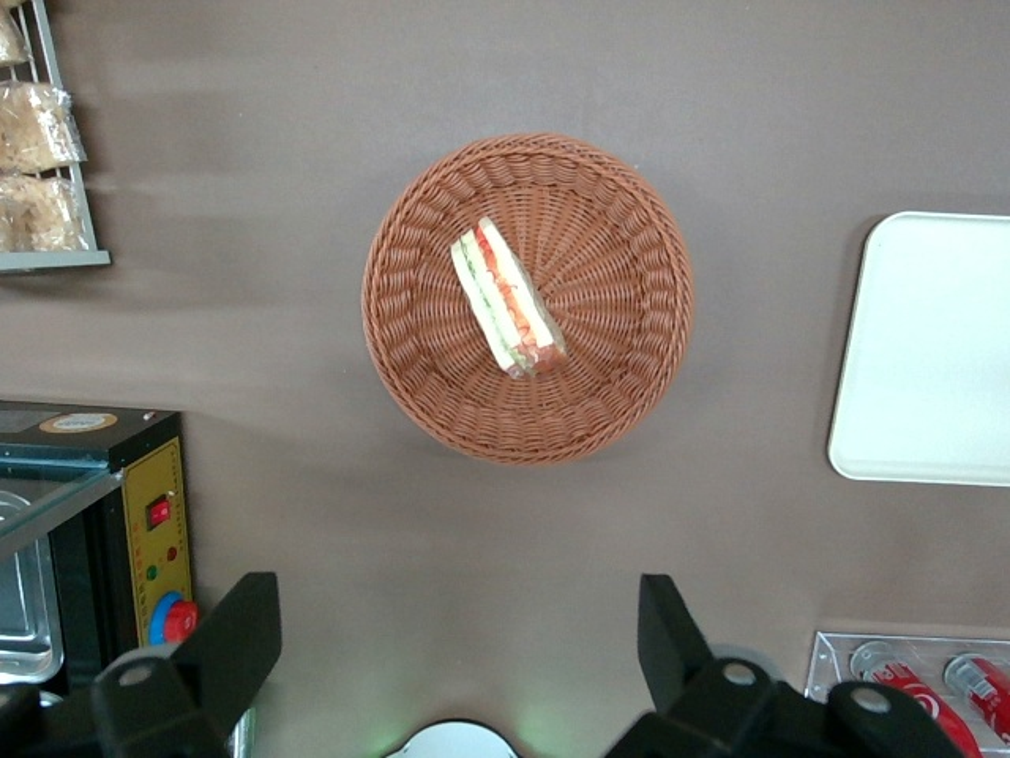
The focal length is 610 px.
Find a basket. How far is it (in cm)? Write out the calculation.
Position in the image: (616, 286)
Edge pixels: (362, 299), (692, 299)
Apparent size = 692 - 362 = 330 px
Physical size ≈ 29.0 cm
Distance from the camera = focal length × physical size / apparent size = 610 × 29.0 / 330 = 53.6 cm
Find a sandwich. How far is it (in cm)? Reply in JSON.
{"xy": [505, 296], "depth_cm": 49.8}
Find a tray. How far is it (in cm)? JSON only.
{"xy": [930, 346], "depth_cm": 59.7}
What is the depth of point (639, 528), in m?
0.65
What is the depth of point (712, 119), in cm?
55.3
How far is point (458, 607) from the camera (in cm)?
67.9
